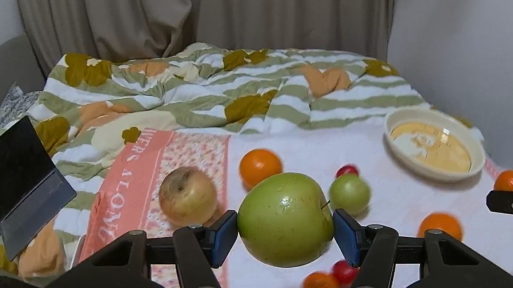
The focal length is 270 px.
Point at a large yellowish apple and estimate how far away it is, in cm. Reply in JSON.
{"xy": [188, 195], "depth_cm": 28.3}
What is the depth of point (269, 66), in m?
1.158
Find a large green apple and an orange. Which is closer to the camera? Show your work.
Large green apple: pixel (285, 219), depth ≈ 12.8 cm
Orange: pixel (259, 163), depth ≈ 34.5 cm
Depths: 12.8 < 34.5
Closer to the camera: large green apple
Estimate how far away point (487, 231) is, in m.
0.305
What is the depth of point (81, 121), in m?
0.751
